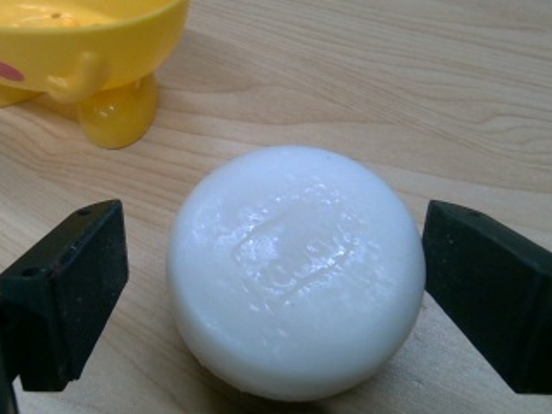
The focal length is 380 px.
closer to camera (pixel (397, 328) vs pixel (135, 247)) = pixel (397, 328)
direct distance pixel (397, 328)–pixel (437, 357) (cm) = 3.9
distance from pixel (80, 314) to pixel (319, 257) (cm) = 5.3
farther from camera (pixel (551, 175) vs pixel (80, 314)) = pixel (551, 175)
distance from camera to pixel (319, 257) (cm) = 9.0
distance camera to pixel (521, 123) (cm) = 16.7
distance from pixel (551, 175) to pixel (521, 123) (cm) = 2.6
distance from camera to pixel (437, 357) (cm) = 11.5
